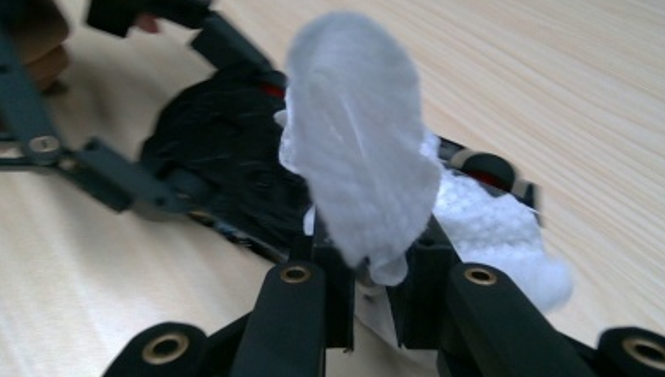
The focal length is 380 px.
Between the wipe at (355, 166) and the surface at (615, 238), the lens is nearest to the wipe at (355, 166).
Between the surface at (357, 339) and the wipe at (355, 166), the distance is 7.0 centimeters.
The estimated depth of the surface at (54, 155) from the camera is 10.9 centimeters.
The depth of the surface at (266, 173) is 11.8 centimeters.
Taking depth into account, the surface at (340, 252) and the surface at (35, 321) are 11.8 centimeters apart.
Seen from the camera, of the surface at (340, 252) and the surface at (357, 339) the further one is the surface at (357, 339).
